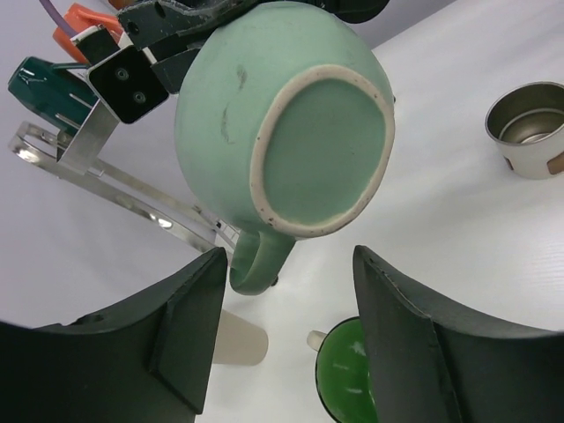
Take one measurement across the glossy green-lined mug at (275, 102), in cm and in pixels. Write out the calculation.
Actual span ≈ 7.5 cm
Endpoints: (239, 18), (331, 232)
Apparent span = sqrt((331 - 239)^2 + (232 - 18)^2) = 233 px
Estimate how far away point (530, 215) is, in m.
0.381
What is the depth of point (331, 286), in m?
0.522
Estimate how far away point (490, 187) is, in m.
0.426
